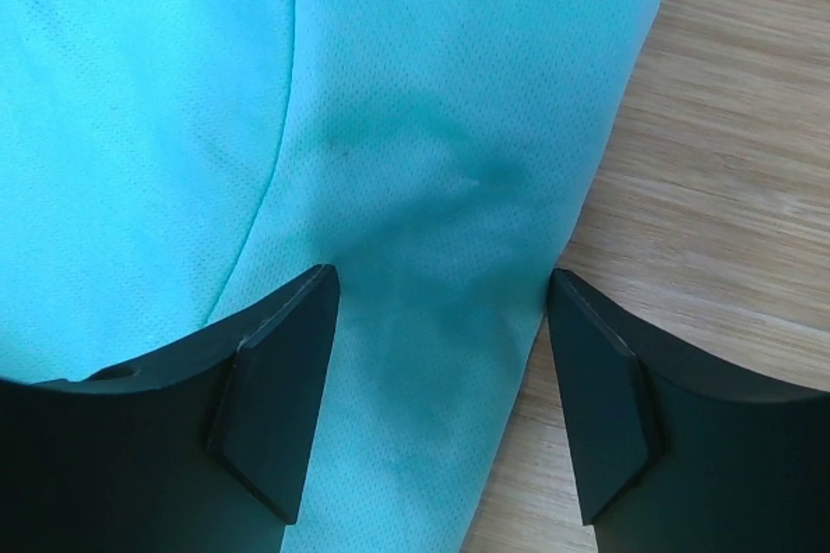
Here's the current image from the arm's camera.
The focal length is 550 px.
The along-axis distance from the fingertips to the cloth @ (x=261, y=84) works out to 4.4 centimeters.
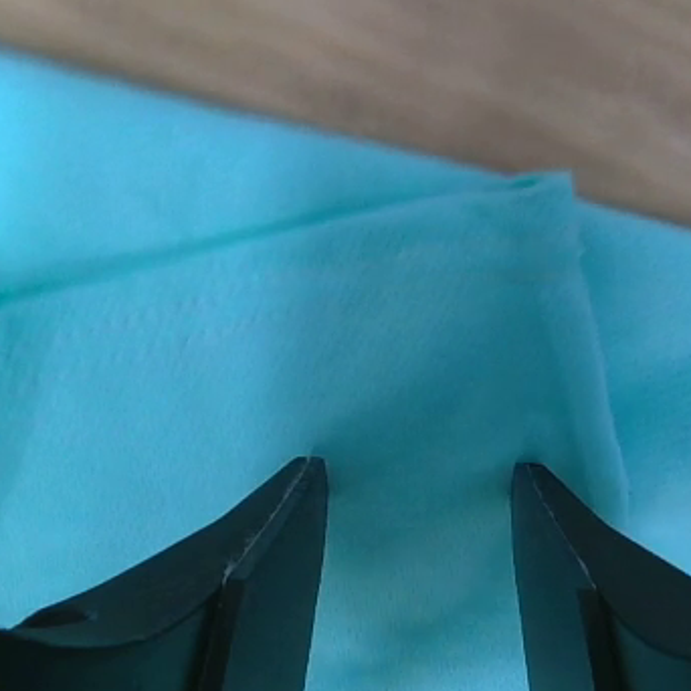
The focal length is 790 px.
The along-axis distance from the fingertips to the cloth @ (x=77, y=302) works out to 2.1 centimeters.
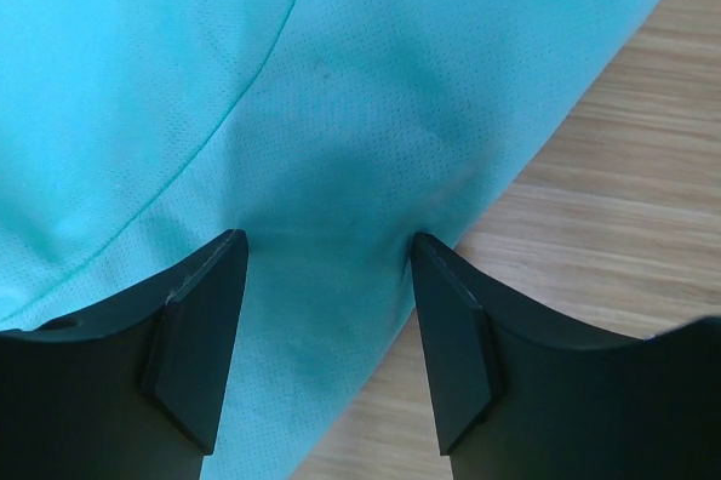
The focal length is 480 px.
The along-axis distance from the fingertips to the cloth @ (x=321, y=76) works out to 3.7 centimeters.
